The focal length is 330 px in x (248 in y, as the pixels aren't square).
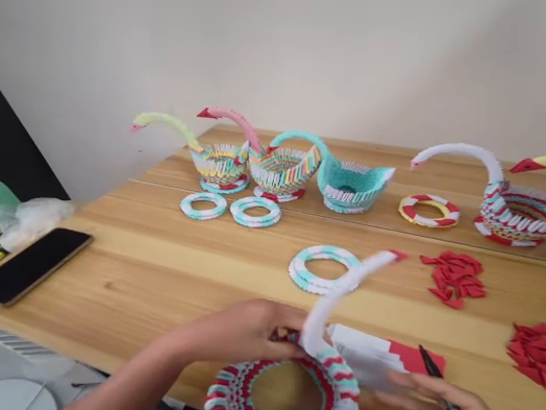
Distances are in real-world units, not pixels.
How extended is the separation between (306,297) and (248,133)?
369mm

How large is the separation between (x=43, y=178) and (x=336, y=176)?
1036 millimetres

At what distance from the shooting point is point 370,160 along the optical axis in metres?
0.88

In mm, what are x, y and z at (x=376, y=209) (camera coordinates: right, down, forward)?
(193, 10, 621)

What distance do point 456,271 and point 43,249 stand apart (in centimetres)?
62.0

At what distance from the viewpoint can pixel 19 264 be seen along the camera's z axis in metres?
0.47

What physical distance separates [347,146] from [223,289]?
64.4 cm

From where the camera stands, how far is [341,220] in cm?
59.1

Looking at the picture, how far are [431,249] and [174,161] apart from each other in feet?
1.91

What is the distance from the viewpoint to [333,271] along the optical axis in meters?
0.47

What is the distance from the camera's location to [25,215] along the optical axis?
0.55 metres

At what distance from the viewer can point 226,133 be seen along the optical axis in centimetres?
92.5

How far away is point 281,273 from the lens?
468 mm

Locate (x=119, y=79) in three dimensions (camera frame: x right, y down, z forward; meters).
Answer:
(-0.355, -0.383, 0.741)

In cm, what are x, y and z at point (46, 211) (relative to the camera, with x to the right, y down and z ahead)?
(-40.8, 1.5, 57.0)

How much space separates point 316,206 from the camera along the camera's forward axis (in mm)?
631

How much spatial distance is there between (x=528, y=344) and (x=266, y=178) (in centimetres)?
45.5

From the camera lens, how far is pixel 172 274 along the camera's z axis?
46.1 centimetres
